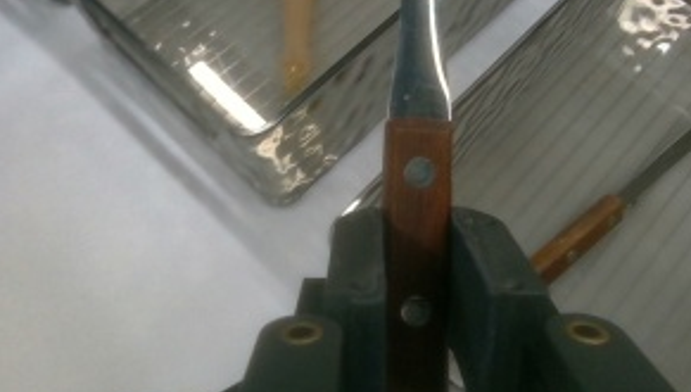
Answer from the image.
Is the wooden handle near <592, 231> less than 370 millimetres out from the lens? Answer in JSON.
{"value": true}
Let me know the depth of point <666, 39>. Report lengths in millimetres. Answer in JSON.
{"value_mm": 284}
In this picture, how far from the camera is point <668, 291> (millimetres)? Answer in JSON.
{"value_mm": 234}
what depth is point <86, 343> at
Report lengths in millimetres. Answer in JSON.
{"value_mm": 234}
